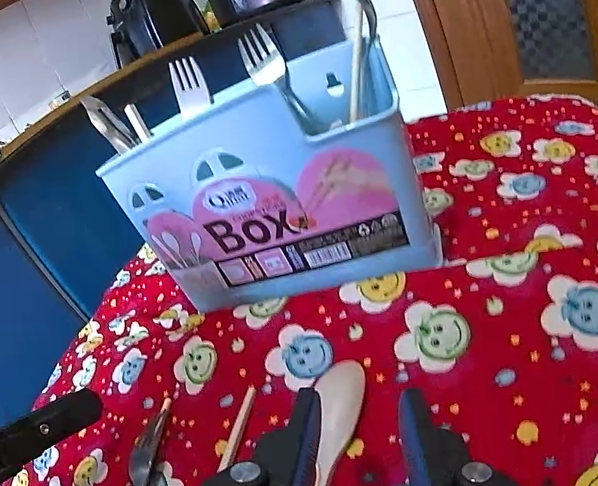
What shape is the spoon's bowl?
A long oval
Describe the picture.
A light blue cutlery holder with forks in it stands on a red patterned tablecloth, with a fork, a stick and a pale spoon lying in front near a black gripper.
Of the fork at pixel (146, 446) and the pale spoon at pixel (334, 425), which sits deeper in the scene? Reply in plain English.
That's the fork.
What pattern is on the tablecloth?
It has smiling flowers with small dots and stars scattered between them.
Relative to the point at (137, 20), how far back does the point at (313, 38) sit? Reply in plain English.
Approximately 27.3 cm.
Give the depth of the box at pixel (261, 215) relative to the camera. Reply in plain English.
21.8 cm, roughly.
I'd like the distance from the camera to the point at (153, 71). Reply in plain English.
Roughly 73.1 cm from the viewpoint.
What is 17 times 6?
17 times 6 is 102.
